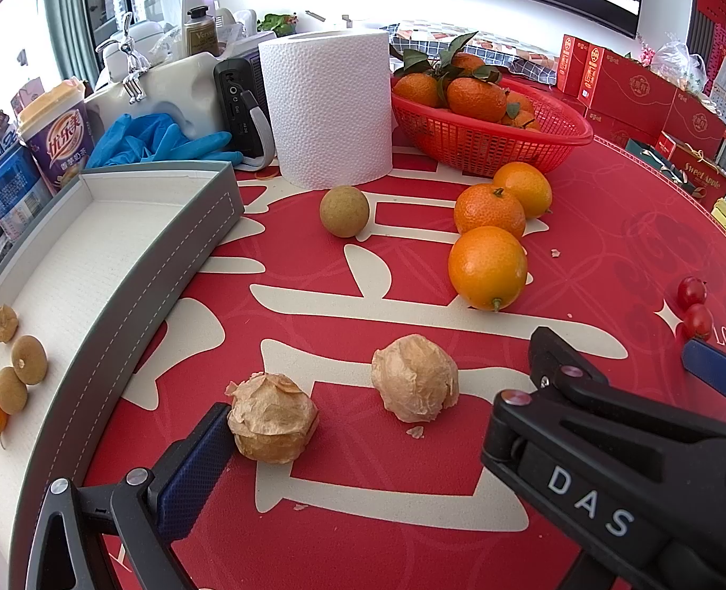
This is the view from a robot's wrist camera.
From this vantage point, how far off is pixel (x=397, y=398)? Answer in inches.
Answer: Roughly 4in.
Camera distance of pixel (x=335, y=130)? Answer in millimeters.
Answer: 173mm or so.
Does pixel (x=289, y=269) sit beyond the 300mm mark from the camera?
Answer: No.
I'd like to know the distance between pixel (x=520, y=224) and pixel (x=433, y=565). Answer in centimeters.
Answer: Just about 15cm.
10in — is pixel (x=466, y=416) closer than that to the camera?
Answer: Yes.
